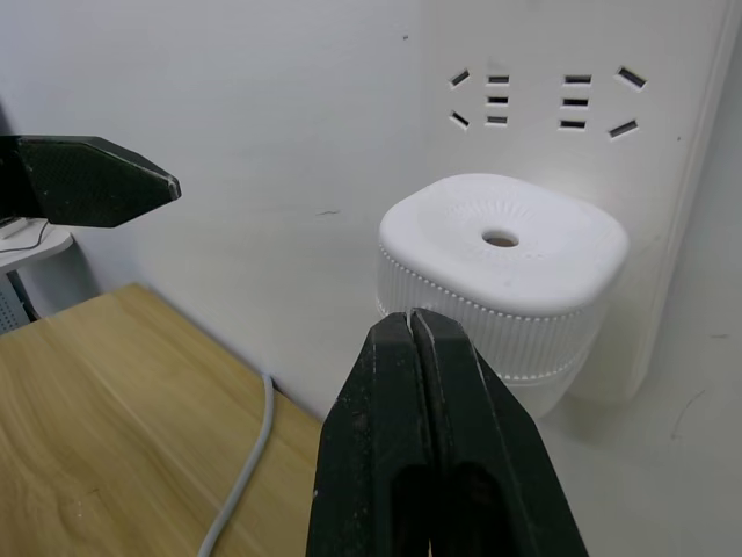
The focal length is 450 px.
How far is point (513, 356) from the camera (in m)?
0.105
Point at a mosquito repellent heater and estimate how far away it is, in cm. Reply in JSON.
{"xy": [502, 279], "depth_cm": 10.6}
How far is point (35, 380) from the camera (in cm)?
44.0
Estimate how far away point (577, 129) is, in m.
0.141
